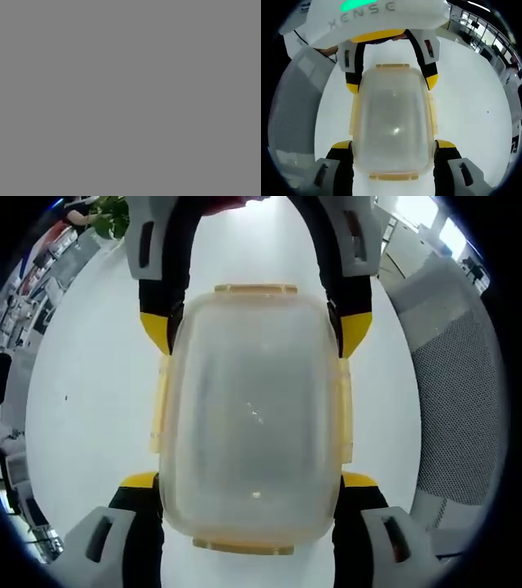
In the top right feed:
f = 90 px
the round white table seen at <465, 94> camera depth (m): 0.206
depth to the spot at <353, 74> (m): 0.101
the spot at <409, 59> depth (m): 0.261
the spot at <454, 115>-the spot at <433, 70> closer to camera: spot at <433, 70>
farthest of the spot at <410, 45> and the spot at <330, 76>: spot at <410, 45>
